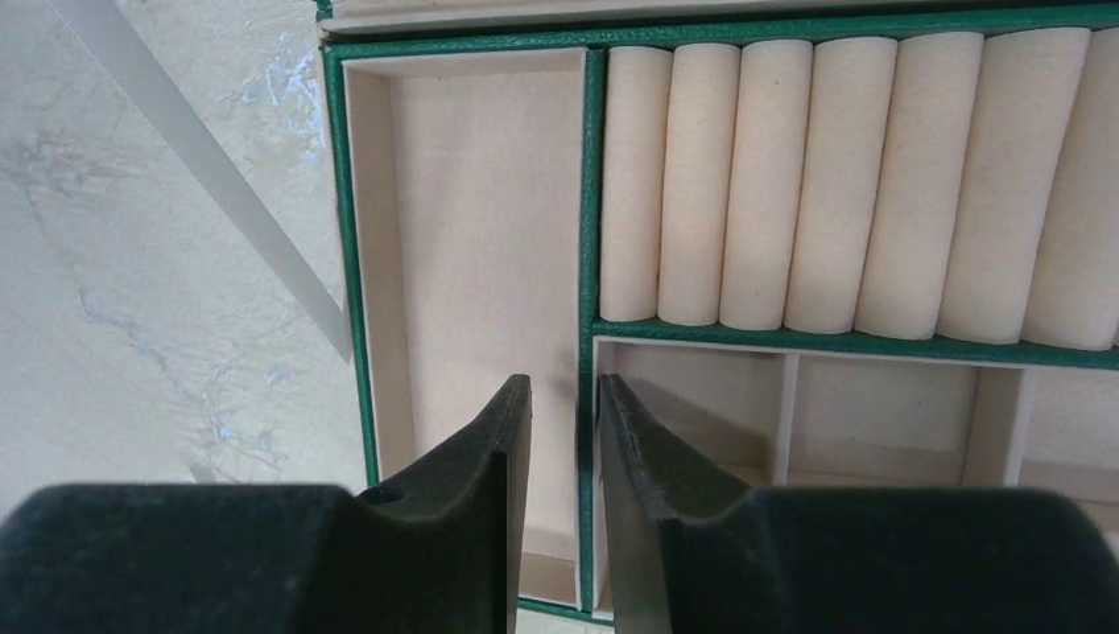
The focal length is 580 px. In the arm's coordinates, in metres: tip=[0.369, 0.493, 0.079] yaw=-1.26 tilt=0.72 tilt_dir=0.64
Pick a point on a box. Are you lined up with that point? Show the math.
Box: pixel (463, 91)
Going straight down, the gripper lands at: (576, 371)
Offset right in the picture ≈ -0.030 m
Offset up in the picture ≈ 0.075 m
Picture right, in the arm's axes = (cos(yaw), sin(yaw)) = (cos(-1.26), sin(-1.26)) = (0.306, -0.952)
Picture up, in the arm's axes = (-sin(yaw), cos(yaw)) = (0.952, 0.306)
Move = offset right × picture right + offset up × picture up = -0.030 × (0.306, -0.952) + 0.075 × (0.952, 0.306) = (0.062, 0.052) m
New position = tip + move = (0.369, 0.493) + (0.062, 0.052) = (0.431, 0.545) m
Distance to move = √(0.062² + 0.052²) = 0.081 m
Lined up (within 0.02 m)? 0.081 ≥ 0.02, so no
